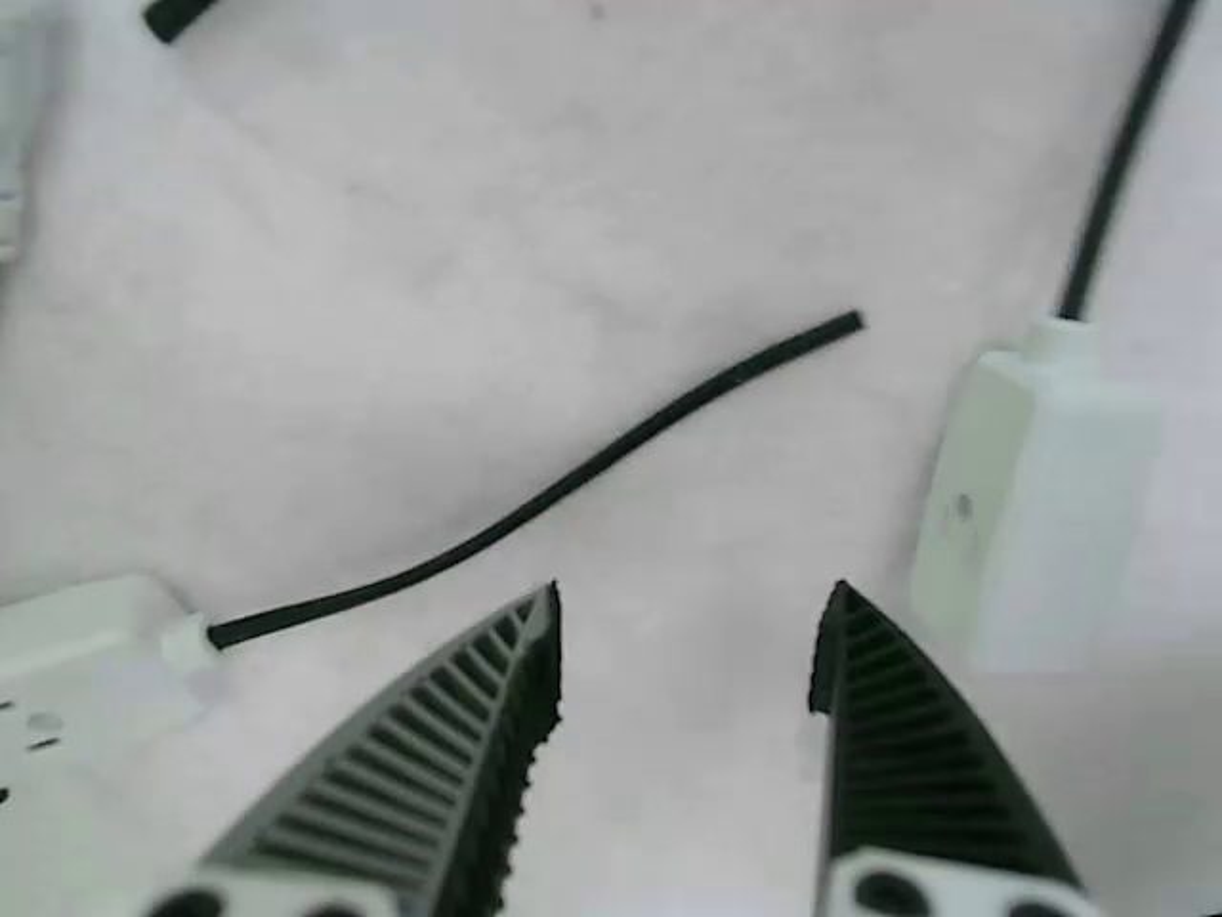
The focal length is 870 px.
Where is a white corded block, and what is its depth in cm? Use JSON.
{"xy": [100, 658], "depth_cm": 15.0}
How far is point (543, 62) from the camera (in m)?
0.104
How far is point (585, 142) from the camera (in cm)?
11.1
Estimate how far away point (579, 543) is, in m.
0.155
